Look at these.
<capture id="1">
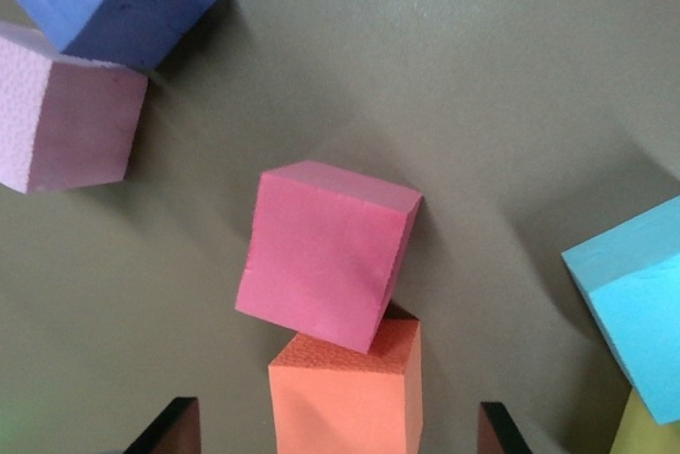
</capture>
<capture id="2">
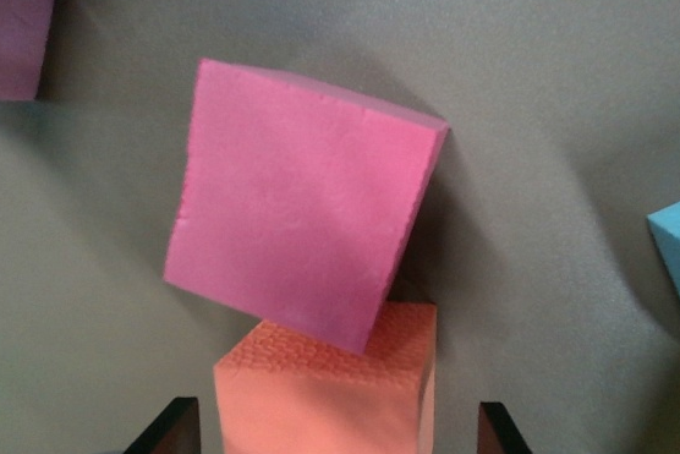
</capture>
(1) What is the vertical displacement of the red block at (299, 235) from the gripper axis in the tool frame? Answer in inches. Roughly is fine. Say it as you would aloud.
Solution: three inches up
